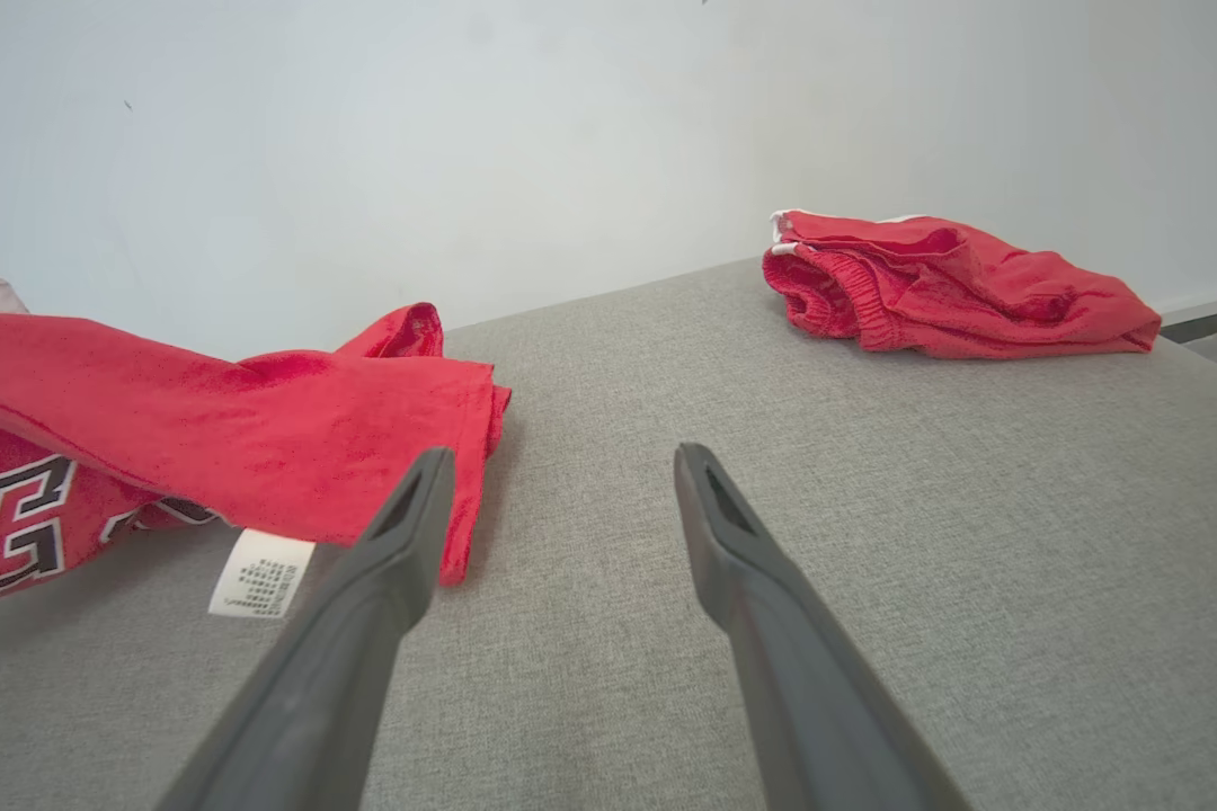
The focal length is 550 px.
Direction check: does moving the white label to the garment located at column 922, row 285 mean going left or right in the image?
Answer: right
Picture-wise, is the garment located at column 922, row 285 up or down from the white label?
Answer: up
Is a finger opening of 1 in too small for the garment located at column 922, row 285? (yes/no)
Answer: yes
